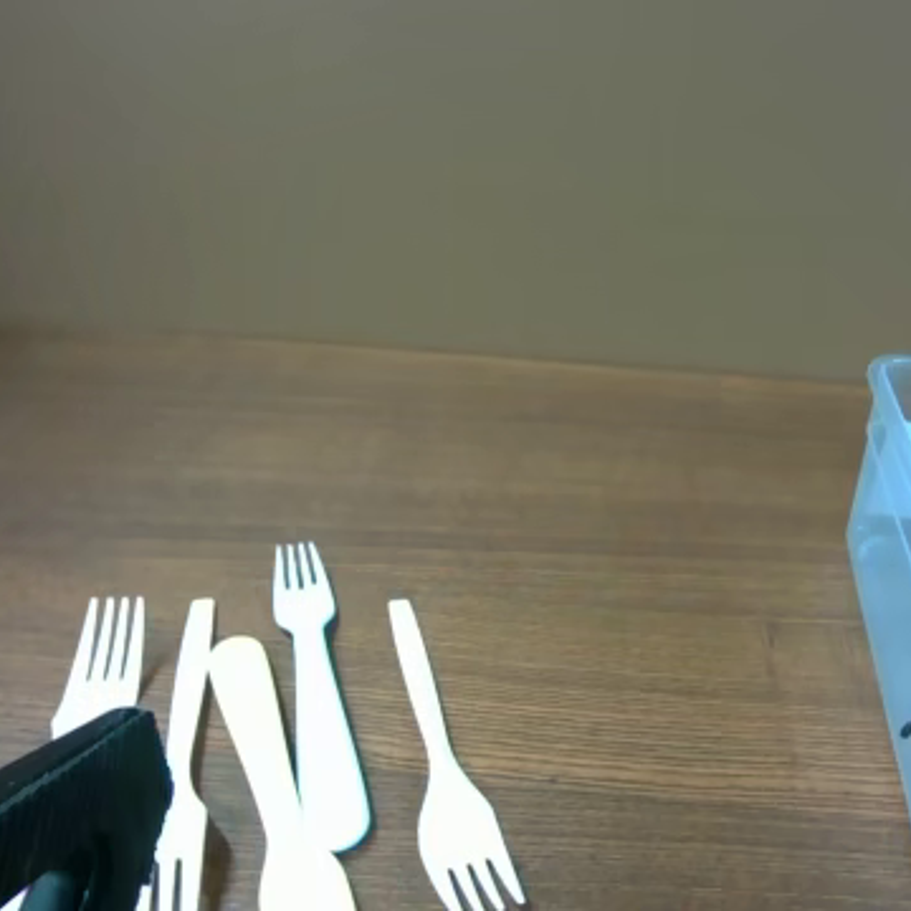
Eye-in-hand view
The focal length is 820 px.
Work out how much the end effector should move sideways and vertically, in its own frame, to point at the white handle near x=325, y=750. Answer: 3.3 in left; 5.9 in down.
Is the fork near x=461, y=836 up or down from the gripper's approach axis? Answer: Down.
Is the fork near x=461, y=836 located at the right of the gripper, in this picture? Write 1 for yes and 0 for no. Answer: 0
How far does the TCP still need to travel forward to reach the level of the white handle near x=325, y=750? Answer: 5.7 in.
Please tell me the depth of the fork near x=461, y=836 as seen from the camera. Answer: 10.6 in.
